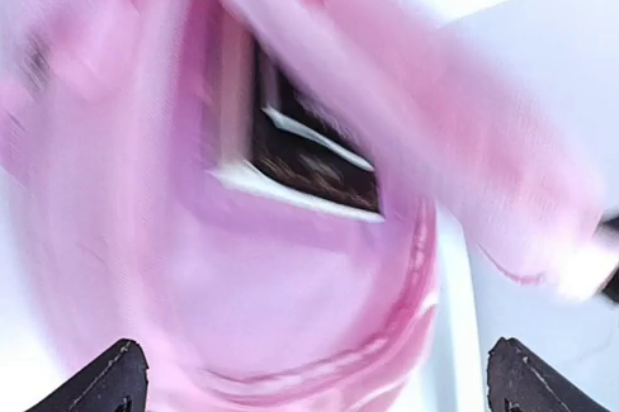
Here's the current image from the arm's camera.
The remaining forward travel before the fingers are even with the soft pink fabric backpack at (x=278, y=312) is 114 mm.
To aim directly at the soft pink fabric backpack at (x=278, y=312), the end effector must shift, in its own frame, down.
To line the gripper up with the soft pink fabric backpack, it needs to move 27 mm left.
